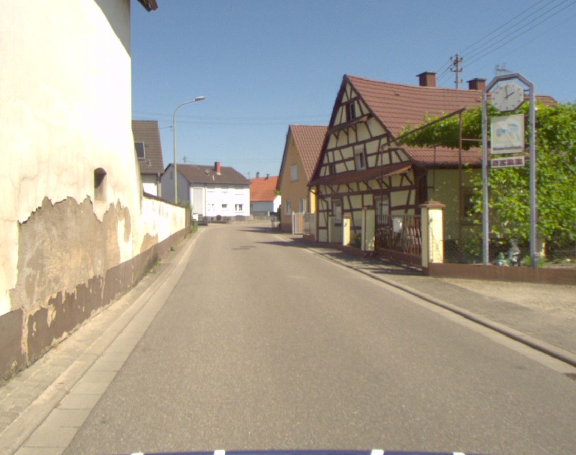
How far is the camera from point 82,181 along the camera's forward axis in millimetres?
5806

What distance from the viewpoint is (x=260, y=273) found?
40.7ft

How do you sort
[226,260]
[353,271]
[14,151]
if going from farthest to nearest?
[226,260] → [353,271] → [14,151]

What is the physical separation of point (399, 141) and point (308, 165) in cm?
1829

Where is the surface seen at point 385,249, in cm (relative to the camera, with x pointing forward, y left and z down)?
(1687, -317, 74)

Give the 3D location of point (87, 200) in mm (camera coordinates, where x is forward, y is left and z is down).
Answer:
(6029, 2765, -359)

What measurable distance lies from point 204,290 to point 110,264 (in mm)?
3029

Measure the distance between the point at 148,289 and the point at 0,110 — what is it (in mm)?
6416

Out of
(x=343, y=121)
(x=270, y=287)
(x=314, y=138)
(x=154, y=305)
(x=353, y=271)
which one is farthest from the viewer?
(x=314, y=138)

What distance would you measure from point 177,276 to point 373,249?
273 inches

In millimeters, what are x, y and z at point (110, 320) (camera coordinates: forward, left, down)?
(6863, 2776, 1424)

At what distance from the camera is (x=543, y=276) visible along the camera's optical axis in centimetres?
1016

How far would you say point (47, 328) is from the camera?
4.68m

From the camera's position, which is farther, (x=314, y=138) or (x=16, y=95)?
(x=314, y=138)

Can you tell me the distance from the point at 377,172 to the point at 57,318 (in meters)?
15.4

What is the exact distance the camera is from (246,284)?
35.1 ft

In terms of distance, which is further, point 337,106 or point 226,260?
point 337,106

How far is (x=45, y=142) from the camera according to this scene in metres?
4.61

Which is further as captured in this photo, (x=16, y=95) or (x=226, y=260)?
(x=226, y=260)

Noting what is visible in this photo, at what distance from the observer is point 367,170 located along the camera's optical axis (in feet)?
64.3

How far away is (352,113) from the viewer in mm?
20663

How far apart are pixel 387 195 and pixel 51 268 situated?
1541 centimetres

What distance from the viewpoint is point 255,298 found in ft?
29.6
